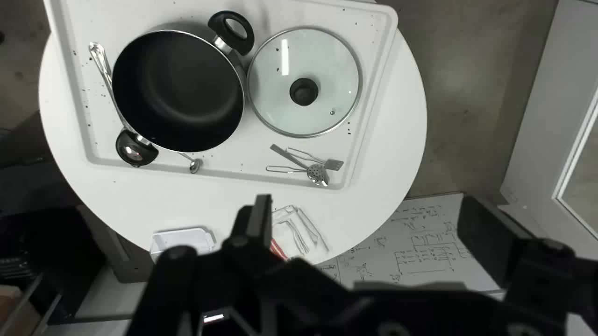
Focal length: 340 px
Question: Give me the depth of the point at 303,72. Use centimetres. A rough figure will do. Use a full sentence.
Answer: The depth of the point at 303,72 is 73 cm.

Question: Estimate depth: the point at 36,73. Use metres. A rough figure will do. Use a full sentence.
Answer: Relative to the camera, the point at 36,73 sits at a depth of 1.42 m.

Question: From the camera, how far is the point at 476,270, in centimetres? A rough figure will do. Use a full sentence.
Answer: From where the picture was taken, the point at 476,270 is about 140 cm away.

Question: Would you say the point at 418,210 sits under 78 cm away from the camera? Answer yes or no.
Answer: No

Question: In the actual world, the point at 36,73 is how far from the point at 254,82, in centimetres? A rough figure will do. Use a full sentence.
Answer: The point at 36,73 and the point at 254,82 are 122 cm apart.

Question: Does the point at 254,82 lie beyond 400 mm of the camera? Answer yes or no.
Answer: Yes

